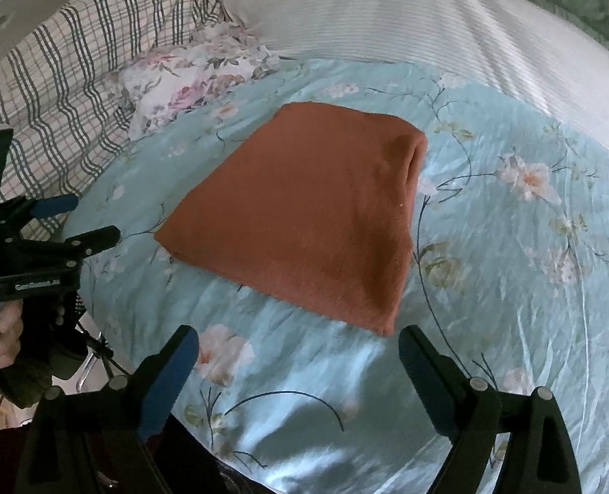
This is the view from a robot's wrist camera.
[request] Say which is more distant from the camera: the spot at pixel (225, 369) or the spot at pixel (473, 207).
[reply] The spot at pixel (473, 207).
[request] Depth of the spot at pixel (95, 149) from the viewer?
[reply] ~448 mm.
[request] What is the distance between the camera and the spot at pixel (108, 91)?
[reply] ~439 mm.
